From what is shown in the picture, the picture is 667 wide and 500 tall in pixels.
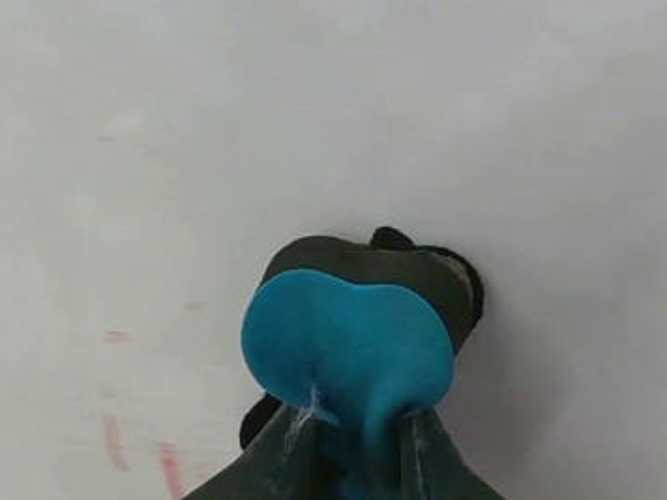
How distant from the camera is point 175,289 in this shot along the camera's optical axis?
0.162m

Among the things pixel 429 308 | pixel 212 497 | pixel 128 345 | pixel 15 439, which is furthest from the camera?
pixel 15 439

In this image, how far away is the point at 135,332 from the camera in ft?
0.559

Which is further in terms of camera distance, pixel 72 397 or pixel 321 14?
pixel 72 397

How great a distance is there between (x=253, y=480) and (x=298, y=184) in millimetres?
57

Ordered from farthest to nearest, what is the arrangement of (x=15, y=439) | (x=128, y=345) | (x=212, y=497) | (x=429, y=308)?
1. (x=15, y=439)
2. (x=128, y=345)
3. (x=429, y=308)
4. (x=212, y=497)

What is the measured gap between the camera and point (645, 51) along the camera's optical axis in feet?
0.365

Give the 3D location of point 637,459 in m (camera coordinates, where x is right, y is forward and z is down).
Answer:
(0.055, 0.140, 0.038)

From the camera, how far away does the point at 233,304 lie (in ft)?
0.521

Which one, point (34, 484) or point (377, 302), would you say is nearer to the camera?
point (377, 302)

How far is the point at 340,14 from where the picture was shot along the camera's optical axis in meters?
0.125

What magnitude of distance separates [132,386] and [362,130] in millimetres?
83

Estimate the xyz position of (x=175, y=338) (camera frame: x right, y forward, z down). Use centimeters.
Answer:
(-3.2, 16.8, 1.8)

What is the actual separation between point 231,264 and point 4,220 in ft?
0.161

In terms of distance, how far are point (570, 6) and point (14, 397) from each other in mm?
151

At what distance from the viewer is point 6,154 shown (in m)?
0.159

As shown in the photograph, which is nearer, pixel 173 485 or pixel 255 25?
pixel 255 25

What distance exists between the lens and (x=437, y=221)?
135 mm

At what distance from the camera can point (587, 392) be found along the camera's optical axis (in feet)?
0.455

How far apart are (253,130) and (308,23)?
0.021 meters

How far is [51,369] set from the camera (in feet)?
0.603

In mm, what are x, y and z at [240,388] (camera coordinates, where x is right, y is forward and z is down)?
(-19, 168, 29)

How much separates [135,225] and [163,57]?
1.36 inches
